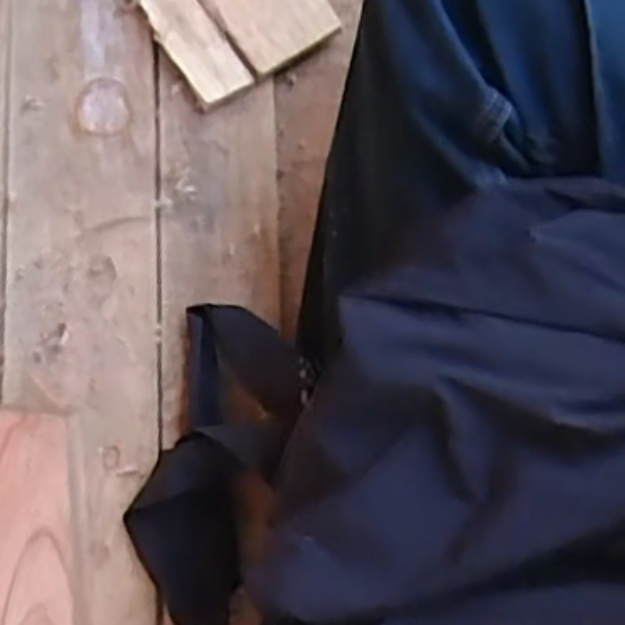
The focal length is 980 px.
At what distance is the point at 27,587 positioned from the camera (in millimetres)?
512

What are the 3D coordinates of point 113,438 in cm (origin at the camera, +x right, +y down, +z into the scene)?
(-11.3, 7.1, 55.7)

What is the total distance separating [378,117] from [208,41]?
0.645 ft

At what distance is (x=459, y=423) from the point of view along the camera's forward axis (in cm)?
37.1

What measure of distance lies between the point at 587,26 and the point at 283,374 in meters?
0.230

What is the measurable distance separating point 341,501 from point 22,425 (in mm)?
225

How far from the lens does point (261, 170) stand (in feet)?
1.940

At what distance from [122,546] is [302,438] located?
0.192 metres

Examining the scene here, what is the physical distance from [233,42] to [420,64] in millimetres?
220

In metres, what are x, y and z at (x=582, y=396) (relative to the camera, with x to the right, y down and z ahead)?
(0.099, 0.031, 0.371)

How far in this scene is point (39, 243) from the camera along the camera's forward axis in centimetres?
57.9

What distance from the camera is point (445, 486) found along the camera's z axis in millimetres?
372

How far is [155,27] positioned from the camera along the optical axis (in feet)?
1.939

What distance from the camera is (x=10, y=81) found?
0.598 m

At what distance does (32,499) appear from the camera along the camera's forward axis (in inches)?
20.49

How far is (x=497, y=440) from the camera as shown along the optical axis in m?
0.369

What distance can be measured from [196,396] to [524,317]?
23.5 cm

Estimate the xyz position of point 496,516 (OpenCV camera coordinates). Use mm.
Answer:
(67, 74, 368)
